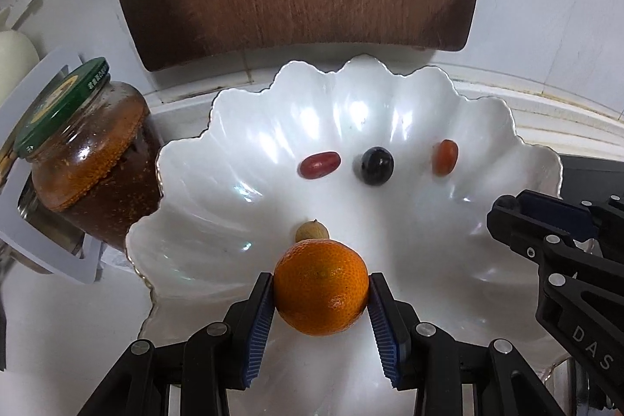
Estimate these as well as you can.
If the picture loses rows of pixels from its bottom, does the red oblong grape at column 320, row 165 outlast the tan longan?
Yes.
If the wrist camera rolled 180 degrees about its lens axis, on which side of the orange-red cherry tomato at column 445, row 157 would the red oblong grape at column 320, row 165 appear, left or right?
Right.
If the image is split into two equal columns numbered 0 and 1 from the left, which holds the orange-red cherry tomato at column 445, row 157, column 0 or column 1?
Column 1.
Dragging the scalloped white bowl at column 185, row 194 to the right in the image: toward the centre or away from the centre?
Toward the centre.
